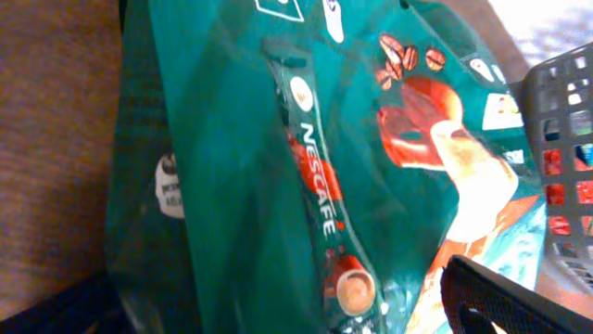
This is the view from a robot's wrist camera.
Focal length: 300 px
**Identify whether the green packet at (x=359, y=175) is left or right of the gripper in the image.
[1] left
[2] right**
[2]

